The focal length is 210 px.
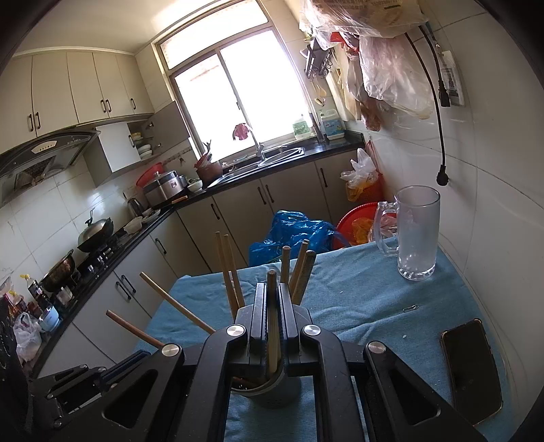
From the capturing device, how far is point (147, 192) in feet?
4.81

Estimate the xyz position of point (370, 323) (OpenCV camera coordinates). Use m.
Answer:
(0.161, 0.138, 0.276)

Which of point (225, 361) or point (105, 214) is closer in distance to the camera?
point (225, 361)

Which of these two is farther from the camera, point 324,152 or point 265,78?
point 265,78

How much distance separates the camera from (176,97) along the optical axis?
1.62 m

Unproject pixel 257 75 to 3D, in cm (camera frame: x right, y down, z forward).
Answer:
(-8.7, -142.6, 146.8)

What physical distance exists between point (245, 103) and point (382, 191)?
140.4cm

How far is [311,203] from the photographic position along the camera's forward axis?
1.35 metres

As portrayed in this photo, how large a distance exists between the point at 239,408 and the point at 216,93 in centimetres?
214.2

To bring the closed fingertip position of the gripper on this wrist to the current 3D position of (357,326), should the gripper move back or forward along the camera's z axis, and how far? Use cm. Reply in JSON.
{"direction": "forward", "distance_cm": 15.4}

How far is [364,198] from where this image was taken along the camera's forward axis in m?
1.02

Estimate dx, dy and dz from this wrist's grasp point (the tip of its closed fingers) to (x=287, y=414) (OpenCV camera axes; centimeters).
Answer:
(2.6, 20.1, 7.1)

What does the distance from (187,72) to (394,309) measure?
234.3cm

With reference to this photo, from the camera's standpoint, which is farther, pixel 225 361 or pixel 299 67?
pixel 299 67

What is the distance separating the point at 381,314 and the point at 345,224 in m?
0.55

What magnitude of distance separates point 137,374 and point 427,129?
68.5cm

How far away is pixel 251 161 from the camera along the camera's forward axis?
175.5 centimetres

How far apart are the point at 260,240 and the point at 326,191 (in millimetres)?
597

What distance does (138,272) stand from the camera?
1.07 meters

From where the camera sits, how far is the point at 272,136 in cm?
174.2

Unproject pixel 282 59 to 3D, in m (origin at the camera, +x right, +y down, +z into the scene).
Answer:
(0.127, -1.553, 1.360)

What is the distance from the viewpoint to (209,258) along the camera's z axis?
5.686ft

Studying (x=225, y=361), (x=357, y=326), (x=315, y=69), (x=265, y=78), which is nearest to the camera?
(x=225, y=361)

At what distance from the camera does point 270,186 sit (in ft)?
4.37

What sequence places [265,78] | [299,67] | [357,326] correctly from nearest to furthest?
[357,326] → [299,67] → [265,78]

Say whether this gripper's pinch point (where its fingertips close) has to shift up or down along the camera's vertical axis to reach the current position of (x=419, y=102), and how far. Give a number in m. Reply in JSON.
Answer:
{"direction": "up", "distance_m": 0.345}

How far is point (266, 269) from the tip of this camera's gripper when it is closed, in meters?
0.38
